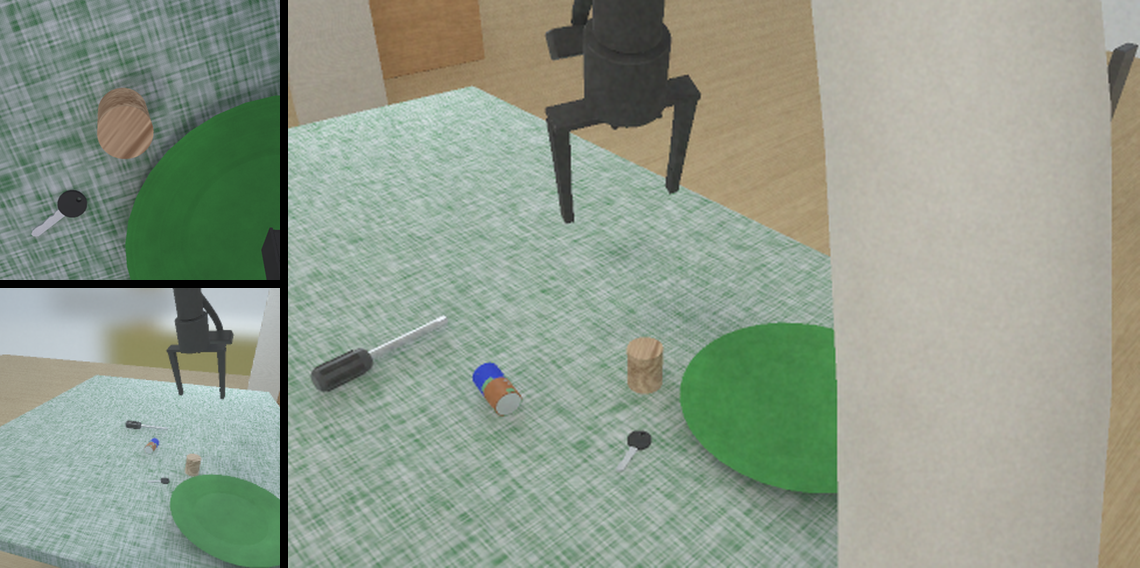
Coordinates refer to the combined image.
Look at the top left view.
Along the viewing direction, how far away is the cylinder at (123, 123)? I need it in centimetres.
26.2 centimetres

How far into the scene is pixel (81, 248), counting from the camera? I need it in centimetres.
34.1 centimetres

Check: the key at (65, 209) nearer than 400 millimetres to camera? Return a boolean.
true

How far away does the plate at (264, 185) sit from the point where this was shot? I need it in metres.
0.329 metres

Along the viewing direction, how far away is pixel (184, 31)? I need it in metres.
0.286 metres

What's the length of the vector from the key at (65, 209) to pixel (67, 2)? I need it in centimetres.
14.6 centimetres

